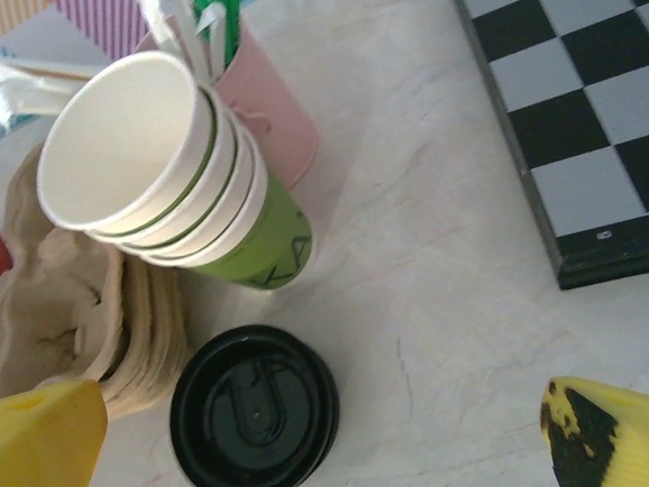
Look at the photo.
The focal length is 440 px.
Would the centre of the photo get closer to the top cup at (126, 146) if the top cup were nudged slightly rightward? yes
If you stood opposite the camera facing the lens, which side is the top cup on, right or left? right
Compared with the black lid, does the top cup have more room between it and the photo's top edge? no
